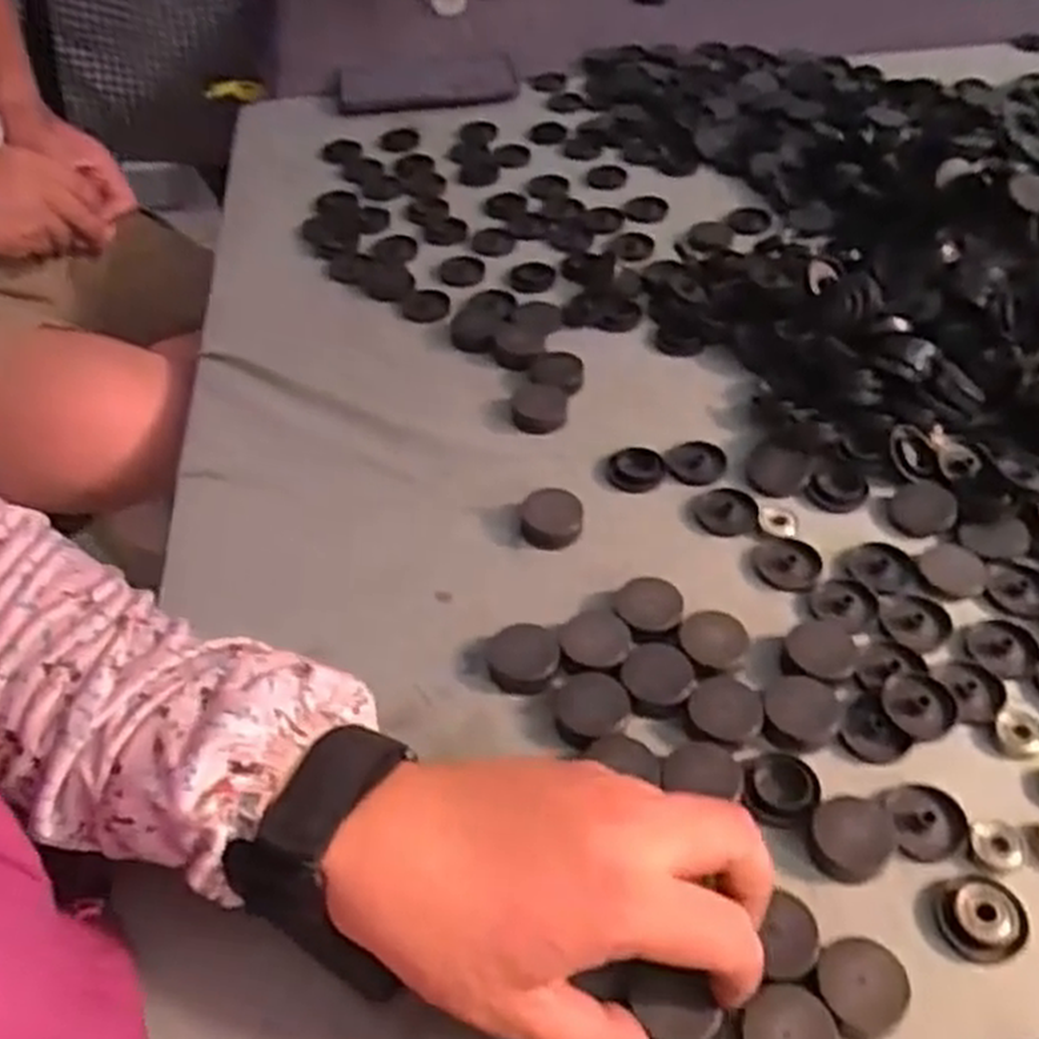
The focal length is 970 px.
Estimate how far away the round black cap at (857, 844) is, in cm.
39.3
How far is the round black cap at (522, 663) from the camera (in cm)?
46.0
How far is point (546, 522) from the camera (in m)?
0.52
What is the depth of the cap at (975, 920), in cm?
37.1
